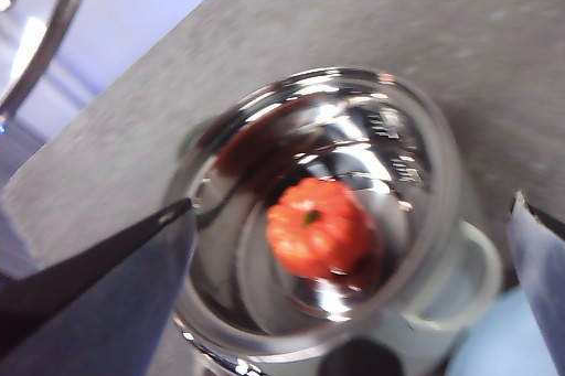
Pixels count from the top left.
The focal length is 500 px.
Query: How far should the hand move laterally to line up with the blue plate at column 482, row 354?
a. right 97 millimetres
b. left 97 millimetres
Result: a. right 97 millimetres
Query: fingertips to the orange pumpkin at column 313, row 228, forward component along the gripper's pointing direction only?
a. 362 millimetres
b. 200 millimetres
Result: b. 200 millimetres
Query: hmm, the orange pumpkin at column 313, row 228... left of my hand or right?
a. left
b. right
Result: a. left
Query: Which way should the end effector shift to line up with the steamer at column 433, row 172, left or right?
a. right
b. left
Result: a. right
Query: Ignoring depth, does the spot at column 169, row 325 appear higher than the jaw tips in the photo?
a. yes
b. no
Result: b. no
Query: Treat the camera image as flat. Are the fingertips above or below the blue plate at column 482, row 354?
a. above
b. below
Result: a. above
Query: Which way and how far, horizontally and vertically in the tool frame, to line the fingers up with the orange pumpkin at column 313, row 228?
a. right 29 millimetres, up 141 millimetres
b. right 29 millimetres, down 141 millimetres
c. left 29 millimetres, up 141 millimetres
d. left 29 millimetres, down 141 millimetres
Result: d. left 29 millimetres, down 141 millimetres
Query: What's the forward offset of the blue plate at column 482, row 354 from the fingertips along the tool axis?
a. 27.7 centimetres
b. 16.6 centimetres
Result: b. 16.6 centimetres
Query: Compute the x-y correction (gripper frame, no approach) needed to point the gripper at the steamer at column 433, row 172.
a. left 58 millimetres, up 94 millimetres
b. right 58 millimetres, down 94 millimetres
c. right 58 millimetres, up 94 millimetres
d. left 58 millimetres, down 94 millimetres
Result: b. right 58 millimetres, down 94 millimetres
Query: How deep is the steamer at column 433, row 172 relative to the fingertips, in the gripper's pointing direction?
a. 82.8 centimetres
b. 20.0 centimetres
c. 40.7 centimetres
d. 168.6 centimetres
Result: b. 20.0 centimetres
